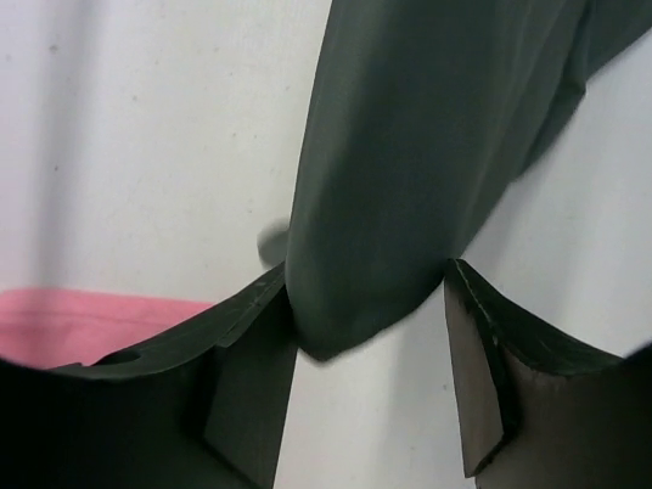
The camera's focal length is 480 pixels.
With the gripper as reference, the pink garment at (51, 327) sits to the left.
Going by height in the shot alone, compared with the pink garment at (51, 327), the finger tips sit higher.
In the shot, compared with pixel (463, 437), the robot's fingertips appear higher.
